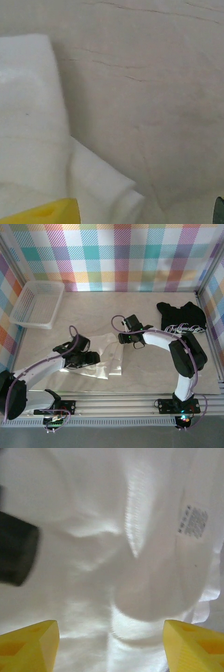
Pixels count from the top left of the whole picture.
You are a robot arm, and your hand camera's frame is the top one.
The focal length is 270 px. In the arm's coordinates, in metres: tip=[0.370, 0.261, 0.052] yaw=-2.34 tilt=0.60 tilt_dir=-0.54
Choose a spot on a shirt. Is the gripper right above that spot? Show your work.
Shirt: pixel (2, 123)
Going straight down, the gripper lands at: (158, 192)
Error right in the image ≈ -0.073 m
Error up in the image ≈ 0.034 m
Image right, in the arm's axes = (cos(yaw), sin(yaw)) = (cos(-2.34), sin(-2.34)) = (-0.696, -0.718)
Image up, in the arm's axes = (-sin(yaw), cos(yaw)) = (0.718, -0.696)
Move = error right × image right + error up × image up = -0.073 × (-0.696, -0.718) + 0.034 × (0.718, -0.696) = (0.075, 0.029) m
New position = tip + move = (0.370, 0.261) + (0.075, 0.029) = (0.445, 0.290) m
Length of the move = √(0.075² + 0.029²) = 0.080 m
Lined up (within 0.02 m)? 0.080 ≥ 0.02, so no
